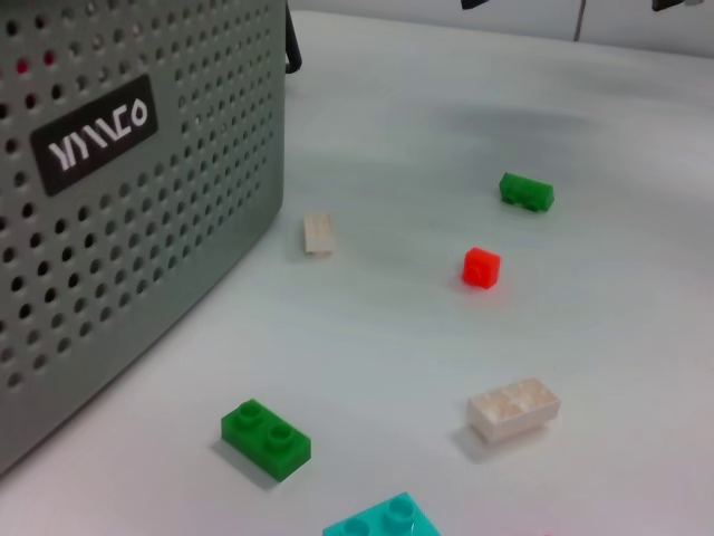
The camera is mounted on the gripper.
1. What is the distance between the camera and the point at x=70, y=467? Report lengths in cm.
24.3
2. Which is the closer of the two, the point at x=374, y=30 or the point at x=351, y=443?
point at x=351, y=443
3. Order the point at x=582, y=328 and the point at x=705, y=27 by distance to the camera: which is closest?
point at x=582, y=328
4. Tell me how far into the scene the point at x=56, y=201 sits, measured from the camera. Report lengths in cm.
21.6
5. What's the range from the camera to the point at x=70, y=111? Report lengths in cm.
21.2
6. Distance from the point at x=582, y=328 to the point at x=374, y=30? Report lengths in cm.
61.0
